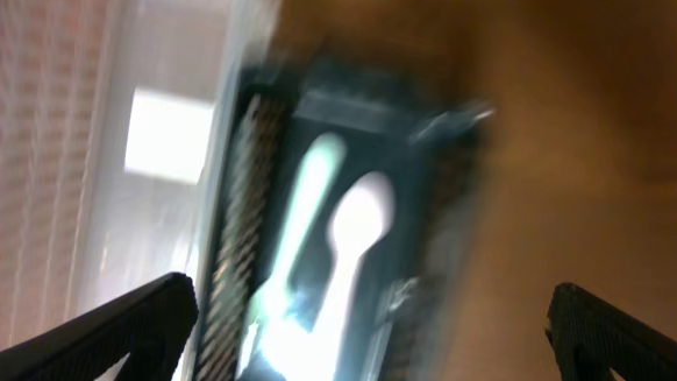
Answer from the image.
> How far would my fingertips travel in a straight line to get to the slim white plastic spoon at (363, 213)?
7.1 in
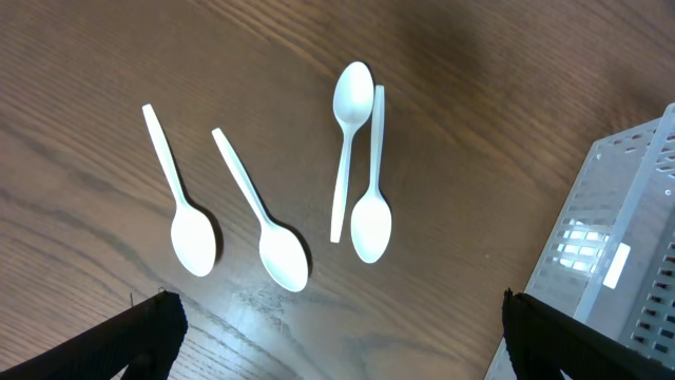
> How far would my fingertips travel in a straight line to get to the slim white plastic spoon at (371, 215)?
8.8 in
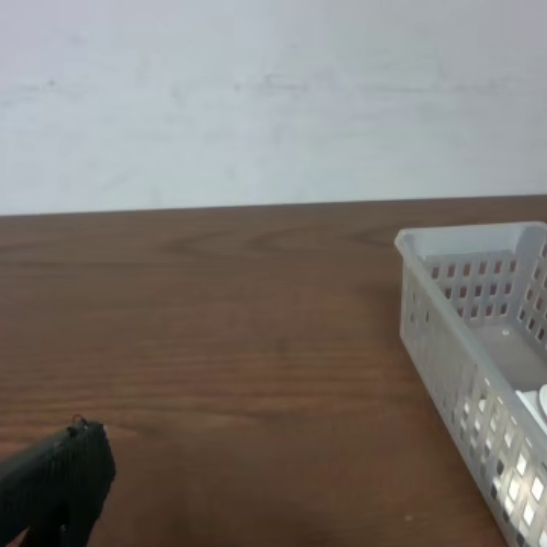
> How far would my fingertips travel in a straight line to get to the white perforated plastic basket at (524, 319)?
13.6 in
